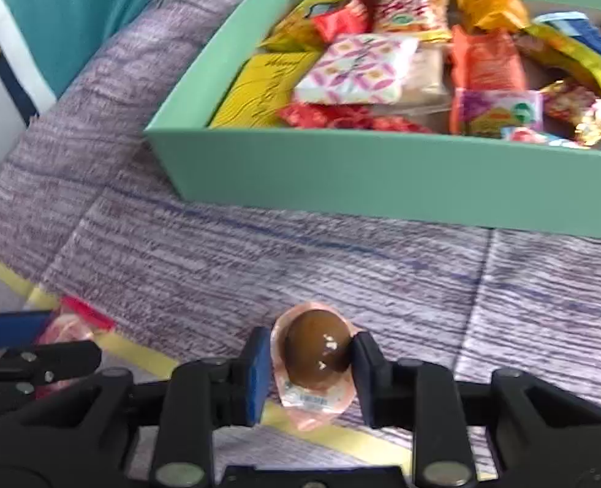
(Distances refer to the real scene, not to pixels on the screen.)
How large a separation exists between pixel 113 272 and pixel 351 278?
5.34 inches

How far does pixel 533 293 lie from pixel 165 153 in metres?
0.197

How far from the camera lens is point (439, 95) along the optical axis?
246 mm

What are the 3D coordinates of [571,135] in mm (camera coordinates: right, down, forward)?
(153, -61, 219)

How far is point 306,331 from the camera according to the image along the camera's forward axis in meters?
0.132

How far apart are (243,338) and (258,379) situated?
95mm

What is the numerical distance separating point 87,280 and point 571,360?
0.833 ft

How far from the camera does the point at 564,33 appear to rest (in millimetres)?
270

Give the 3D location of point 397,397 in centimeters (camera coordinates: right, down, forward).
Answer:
(2.1, 3.3, 9.4)

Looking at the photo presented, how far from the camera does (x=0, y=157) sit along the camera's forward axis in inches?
14.55

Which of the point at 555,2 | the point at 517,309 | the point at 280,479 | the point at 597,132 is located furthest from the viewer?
the point at 555,2

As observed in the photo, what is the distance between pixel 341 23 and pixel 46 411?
0.305m

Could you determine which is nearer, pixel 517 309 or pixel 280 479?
pixel 280 479

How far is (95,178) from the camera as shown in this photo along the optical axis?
30.0 centimetres

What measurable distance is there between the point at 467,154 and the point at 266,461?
15.0 centimetres

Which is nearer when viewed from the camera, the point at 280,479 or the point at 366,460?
the point at 280,479

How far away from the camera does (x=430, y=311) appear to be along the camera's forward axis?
7.66 inches

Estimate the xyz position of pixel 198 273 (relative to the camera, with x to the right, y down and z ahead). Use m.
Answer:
(-0.053, 0.015, 0.233)

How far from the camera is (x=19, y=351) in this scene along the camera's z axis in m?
0.162

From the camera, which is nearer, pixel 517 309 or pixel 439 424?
pixel 439 424

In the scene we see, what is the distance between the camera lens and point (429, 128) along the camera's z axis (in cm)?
24.1

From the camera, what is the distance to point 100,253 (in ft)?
0.842

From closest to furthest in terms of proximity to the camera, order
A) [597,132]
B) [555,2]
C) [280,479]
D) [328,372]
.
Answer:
[280,479] → [328,372] → [597,132] → [555,2]
